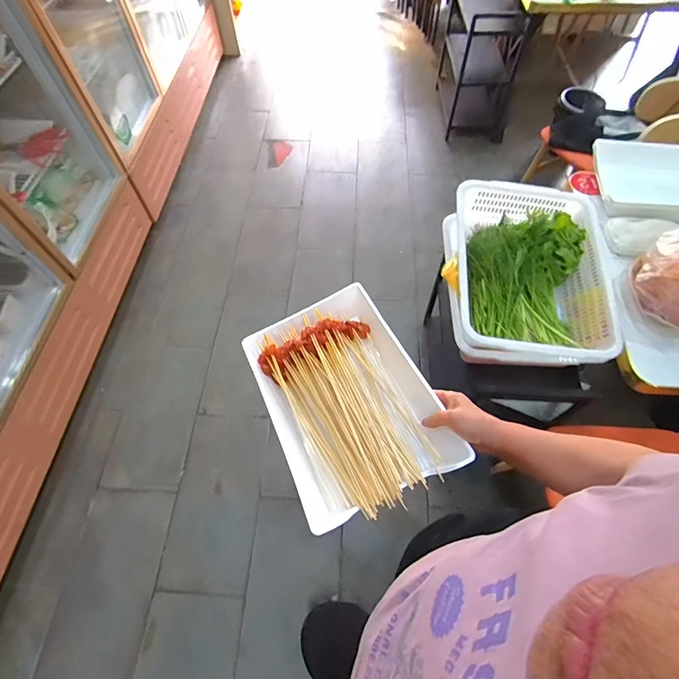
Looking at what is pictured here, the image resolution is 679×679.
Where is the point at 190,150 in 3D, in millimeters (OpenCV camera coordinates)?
(-793, -1002, 2081)

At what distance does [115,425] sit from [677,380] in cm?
167.9

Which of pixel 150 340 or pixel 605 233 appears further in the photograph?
pixel 150 340

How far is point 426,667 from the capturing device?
0.278m

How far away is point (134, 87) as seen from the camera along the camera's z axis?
5.212 feet

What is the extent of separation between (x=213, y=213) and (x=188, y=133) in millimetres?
465

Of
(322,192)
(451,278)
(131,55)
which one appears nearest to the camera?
(451,278)

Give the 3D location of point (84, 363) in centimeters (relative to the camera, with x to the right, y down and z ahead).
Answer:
(-97.9, 9.2, 150.2)

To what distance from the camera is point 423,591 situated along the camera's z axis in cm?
35.3

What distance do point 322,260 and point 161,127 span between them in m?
0.953

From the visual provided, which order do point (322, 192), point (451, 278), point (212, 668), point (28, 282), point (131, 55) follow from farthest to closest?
1. point (322, 192)
2. point (131, 55)
3. point (28, 282)
4. point (212, 668)
5. point (451, 278)

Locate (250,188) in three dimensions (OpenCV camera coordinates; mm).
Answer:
(-457, -774, 2014)

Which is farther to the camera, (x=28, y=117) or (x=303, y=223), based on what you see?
(x=303, y=223)

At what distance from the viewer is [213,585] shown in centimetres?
121.1

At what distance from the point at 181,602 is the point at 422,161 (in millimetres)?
2109

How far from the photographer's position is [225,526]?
4.279 ft

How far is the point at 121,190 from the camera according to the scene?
1561 mm

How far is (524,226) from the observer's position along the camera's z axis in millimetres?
1026

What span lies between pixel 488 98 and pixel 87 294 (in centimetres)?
196.6

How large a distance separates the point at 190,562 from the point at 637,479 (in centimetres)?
130.9

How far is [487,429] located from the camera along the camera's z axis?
1.813 feet

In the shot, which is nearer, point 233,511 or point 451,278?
point 451,278

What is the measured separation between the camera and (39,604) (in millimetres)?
1168
